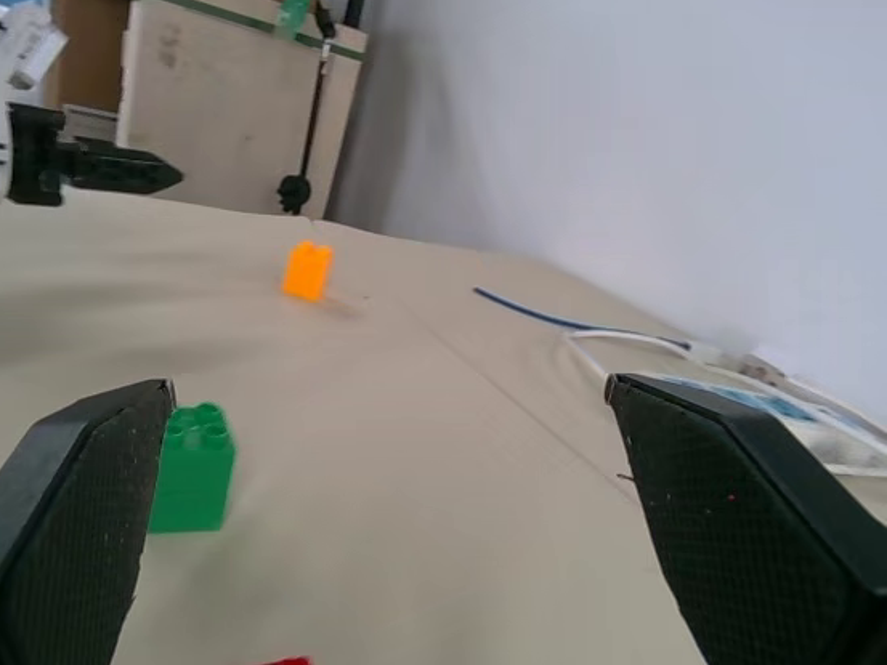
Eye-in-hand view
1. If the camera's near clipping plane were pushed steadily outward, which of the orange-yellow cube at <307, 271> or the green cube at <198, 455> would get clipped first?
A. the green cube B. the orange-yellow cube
A. the green cube
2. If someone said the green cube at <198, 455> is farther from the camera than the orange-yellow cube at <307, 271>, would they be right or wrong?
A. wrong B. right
A. wrong
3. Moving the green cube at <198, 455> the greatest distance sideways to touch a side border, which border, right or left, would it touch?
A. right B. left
A. right
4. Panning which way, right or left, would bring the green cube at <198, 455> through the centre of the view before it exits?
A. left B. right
A. left
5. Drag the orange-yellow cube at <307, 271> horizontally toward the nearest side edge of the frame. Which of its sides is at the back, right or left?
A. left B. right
B. right
